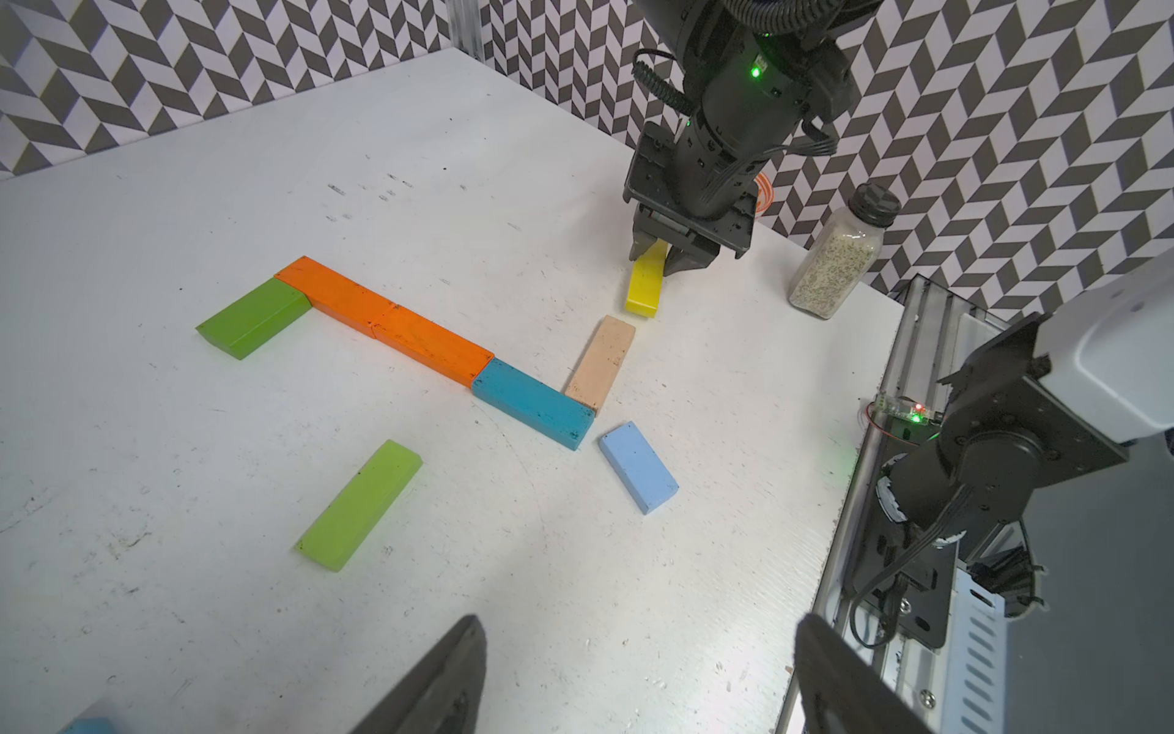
**Question:** To grasp the spice jar, what opening width is needed?
**Answer:** 5.1cm.

**Question:** depth of the yellow block
**Answer:** 38.7cm.

